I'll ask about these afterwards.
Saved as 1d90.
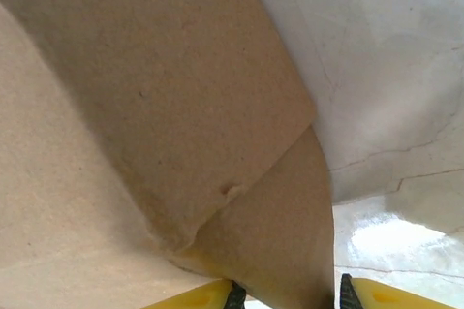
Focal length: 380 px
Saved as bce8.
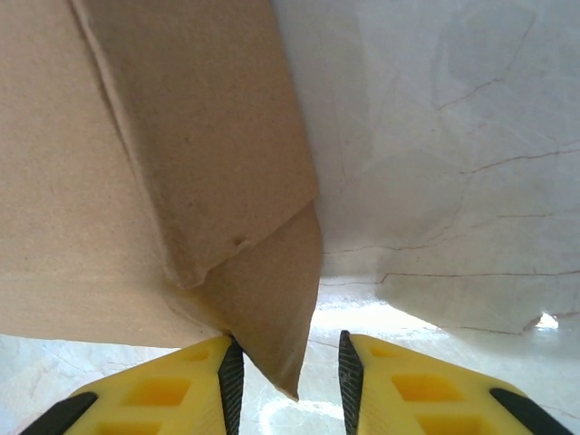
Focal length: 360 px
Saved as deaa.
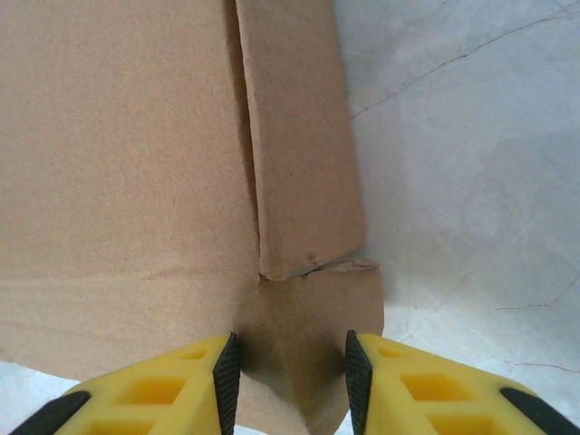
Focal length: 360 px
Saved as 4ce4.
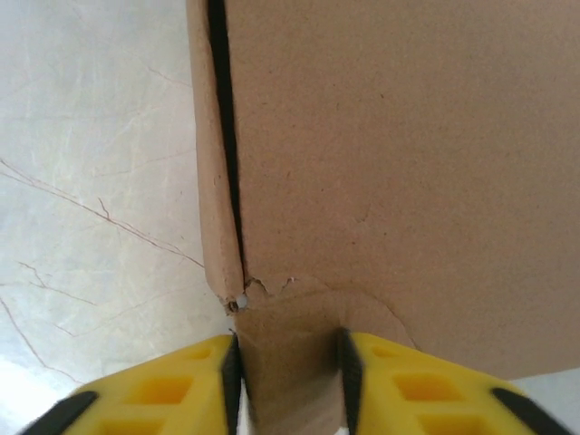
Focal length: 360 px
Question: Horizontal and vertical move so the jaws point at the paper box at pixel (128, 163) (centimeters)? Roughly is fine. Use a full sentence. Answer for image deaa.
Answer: The sideways and vertical offset from the gripper's axis to the paper box at pixel (128, 163) is 5 cm left and 4 cm up.

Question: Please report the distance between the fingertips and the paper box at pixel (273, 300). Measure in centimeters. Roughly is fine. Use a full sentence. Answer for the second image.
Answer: The straight-line distance between the gripper tips and the paper box at pixel (273, 300) is 2 cm.

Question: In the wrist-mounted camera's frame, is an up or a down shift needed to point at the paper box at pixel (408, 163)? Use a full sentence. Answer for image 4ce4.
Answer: In the camera picture, the vertical way to aim at the paper box at pixel (408, 163) is up.

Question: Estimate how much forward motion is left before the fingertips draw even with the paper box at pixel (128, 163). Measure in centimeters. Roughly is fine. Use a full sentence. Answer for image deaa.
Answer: The approach-axis offset between the TCP and the paper box at pixel (128, 163) is 4 cm.

